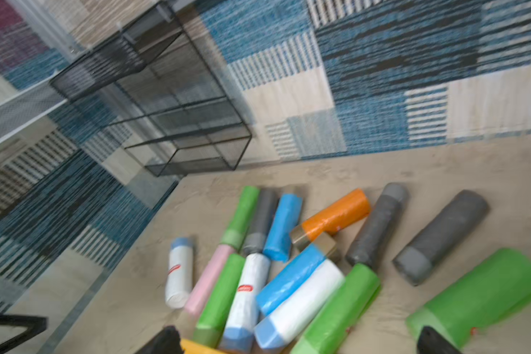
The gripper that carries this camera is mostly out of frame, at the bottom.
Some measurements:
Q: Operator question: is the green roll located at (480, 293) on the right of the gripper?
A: Yes.
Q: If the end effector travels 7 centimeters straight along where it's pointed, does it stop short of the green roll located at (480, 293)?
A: Yes.
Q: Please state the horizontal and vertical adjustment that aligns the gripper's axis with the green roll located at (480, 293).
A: 20.4 centimeters right / 11.7 centimeters down.
